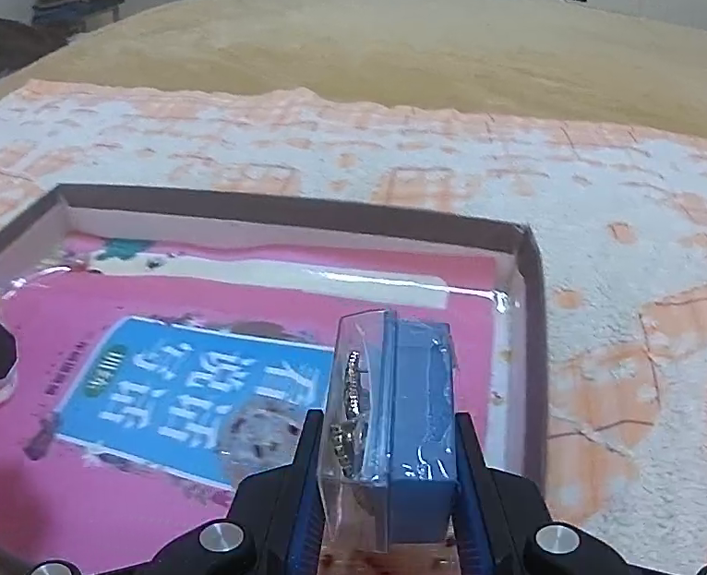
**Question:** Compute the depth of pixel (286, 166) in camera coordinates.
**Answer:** 16.6in

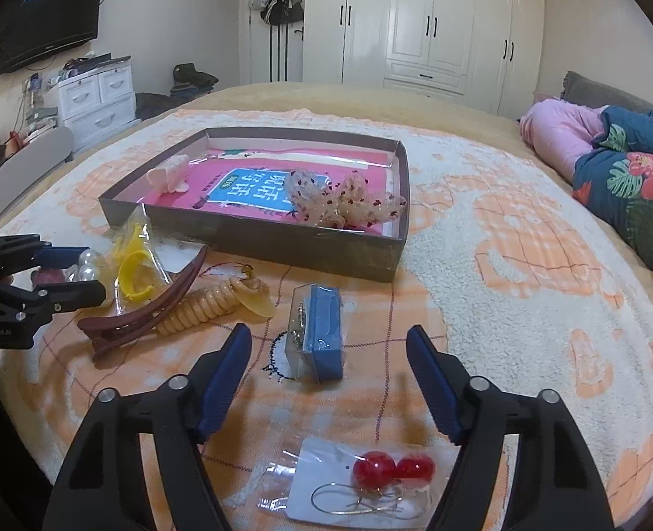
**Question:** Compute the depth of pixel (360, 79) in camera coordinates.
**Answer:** 82.4in

